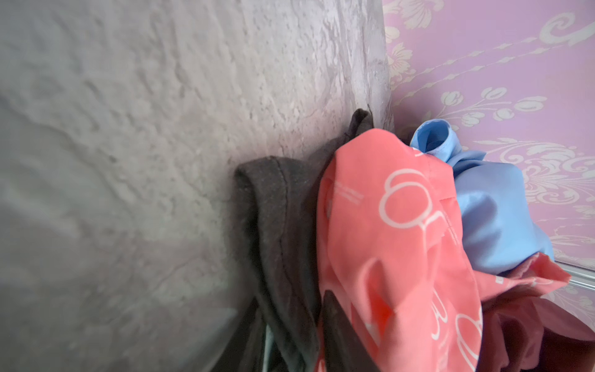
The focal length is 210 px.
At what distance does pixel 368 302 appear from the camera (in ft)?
0.256

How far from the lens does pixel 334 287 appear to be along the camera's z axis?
0.092 m

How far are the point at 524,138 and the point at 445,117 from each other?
97mm

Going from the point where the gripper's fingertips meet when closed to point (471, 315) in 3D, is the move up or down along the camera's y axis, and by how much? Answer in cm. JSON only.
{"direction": "down", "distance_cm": 3.7}

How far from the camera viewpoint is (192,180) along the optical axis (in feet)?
0.207

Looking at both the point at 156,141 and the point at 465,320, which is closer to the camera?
the point at 156,141

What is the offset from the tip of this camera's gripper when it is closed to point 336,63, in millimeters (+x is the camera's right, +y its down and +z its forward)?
(26, -120, 35)

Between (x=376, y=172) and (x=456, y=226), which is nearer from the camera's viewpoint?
(x=376, y=172)

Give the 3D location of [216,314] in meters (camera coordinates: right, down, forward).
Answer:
(-0.029, 0.046, 0.077)

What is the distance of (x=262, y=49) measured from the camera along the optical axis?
79 mm

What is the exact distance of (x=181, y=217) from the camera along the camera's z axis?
6.2 cm

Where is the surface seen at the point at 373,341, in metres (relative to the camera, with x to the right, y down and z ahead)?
(0.030, 0.056, 0.080)

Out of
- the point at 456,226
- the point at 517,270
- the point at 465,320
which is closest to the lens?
the point at 465,320

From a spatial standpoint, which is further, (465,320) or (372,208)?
(465,320)

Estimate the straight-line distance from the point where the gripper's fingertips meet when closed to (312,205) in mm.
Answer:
43

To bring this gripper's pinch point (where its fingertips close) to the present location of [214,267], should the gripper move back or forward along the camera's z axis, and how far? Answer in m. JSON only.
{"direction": "back", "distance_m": 0.020}

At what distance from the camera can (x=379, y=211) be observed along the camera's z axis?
0.083 metres

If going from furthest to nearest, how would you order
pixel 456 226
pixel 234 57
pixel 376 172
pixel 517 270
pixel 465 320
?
1. pixel 517 270
2. pixel 456 226
3. pixel 465 320
4. pixel 376 172
5. pixel 234 57

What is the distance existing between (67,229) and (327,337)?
82 millimetres

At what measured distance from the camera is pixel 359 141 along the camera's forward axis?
0.108m

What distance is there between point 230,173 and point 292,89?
49 millimetres

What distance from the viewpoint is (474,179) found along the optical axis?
19.1 centimetres

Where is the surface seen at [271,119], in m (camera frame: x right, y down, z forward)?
(-0.010, -0.025, 0.088)

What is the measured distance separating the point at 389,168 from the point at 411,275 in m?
0.042

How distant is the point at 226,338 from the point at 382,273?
0.065m

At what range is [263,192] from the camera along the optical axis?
69 mm

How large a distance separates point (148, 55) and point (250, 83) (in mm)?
33
